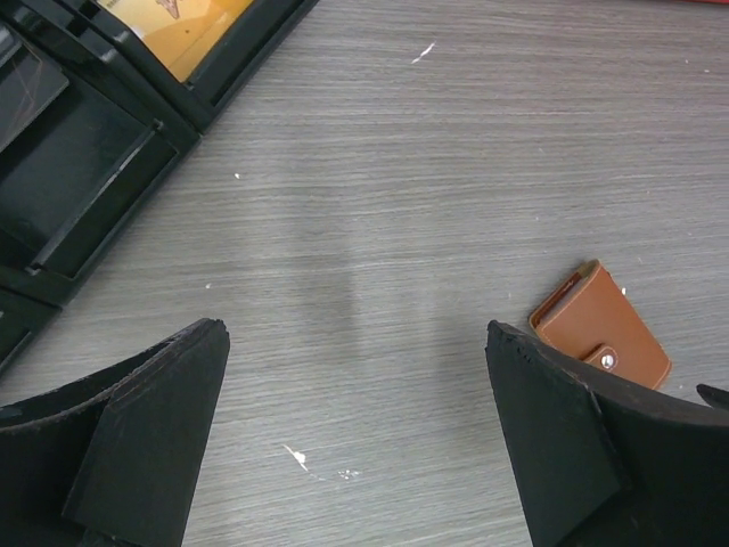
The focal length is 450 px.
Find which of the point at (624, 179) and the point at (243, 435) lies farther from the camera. the point at (624, 179)
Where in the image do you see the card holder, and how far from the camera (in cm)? (600, 337), 32 centimeters
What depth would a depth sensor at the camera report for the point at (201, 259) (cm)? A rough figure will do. 28 centimeters
